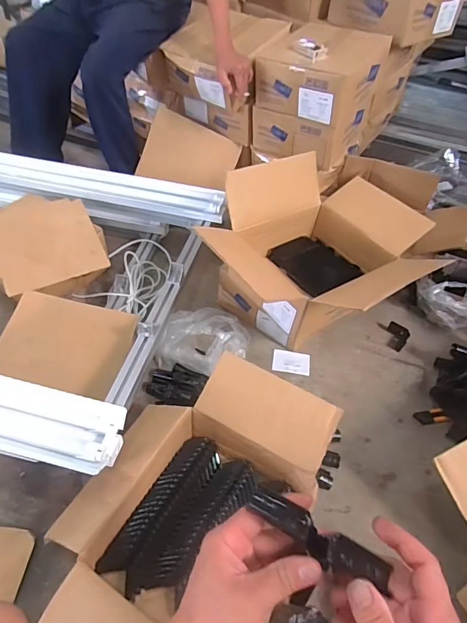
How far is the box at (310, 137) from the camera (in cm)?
138.2
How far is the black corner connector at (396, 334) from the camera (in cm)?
112.0
